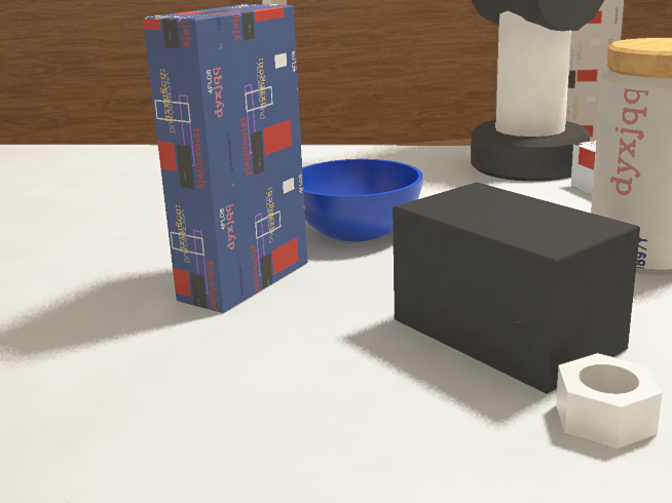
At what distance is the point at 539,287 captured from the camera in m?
0.356

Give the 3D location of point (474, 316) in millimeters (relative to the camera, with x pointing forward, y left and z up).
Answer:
(395, -68, -32)

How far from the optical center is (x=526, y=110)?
2.245 ft

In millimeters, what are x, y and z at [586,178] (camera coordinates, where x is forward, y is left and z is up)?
(647, -203, 60)

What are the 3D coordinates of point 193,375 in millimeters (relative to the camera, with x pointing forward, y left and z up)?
(401, 70, -61)

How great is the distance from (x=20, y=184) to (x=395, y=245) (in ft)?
1.466

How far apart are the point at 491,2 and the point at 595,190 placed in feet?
0.805

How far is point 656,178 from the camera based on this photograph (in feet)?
1.527

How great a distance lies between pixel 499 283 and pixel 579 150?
31.6cm

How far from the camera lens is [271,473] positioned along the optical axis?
324 millimetres

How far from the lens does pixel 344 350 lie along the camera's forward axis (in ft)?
1.371

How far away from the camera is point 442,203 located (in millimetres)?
424

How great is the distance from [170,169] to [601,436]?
264 millimetres

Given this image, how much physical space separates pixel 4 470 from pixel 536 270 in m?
0.240

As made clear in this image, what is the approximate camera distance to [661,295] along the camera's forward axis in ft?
1.525

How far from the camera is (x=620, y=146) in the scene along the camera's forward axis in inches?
18.61

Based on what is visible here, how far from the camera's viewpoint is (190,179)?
44.3 cm
